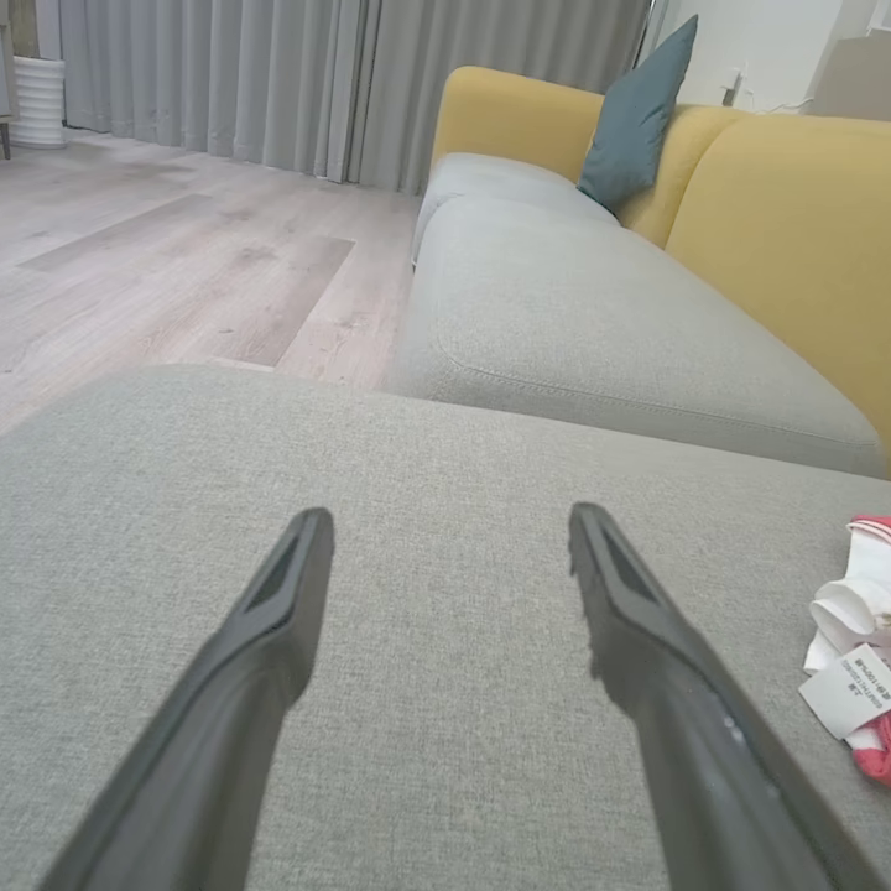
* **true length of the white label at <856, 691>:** 3.4 centimetres
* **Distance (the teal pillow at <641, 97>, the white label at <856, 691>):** 190.7 centimetres
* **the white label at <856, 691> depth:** 23.7 centimetres
